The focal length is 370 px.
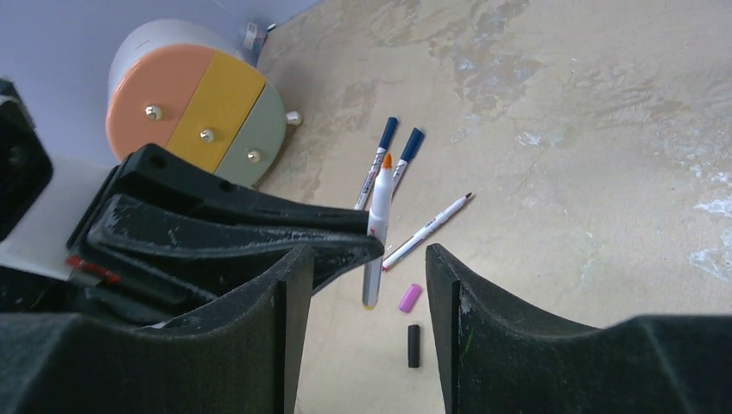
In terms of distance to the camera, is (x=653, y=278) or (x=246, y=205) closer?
(x=246, y=205)

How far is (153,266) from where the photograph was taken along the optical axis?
15.7 centimetres

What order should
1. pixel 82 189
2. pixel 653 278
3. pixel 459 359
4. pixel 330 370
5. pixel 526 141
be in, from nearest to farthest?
pixel 459 359 < pixel 82 189 < pixel 653 278 < pixel 526 141 < pixel 330 370

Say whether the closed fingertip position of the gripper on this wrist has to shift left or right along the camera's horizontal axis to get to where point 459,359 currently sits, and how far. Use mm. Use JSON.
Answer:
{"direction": "right", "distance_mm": 23}

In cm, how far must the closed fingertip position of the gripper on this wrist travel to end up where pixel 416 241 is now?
26.6

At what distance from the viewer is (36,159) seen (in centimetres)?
14.6

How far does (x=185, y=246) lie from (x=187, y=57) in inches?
16.71

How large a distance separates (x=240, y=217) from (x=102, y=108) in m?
0.649

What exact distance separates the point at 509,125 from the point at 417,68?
167 millimetres

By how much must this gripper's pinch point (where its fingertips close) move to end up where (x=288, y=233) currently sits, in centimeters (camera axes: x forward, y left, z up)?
(2.4, 3.8, 0.6)

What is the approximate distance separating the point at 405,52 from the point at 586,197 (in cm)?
31.5

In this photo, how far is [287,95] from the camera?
0.691 meters

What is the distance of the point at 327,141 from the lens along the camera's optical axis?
1.876 feet

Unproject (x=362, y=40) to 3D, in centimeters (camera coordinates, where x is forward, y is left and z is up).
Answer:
(58.0, 1.5, 26.7)

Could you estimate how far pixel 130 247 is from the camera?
0.478 feet

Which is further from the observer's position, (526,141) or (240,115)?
(240,115)

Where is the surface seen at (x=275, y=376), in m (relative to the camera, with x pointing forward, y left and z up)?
(0.092, 0.024, -0.041)

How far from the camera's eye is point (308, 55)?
0.680m

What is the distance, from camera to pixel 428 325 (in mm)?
378

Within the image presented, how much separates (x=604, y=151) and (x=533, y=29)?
0.528ft

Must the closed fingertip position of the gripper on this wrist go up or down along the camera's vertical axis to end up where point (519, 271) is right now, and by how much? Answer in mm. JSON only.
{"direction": "down", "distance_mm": 37}

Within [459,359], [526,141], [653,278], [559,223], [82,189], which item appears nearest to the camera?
[459,359]

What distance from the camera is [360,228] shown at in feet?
0.611

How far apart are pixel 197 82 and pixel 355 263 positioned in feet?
1.442

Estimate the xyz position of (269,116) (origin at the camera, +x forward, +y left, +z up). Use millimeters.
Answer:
(579, 160, 148)

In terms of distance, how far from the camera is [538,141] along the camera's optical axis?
13.80 inches

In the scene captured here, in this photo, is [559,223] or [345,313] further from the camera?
[345,313]
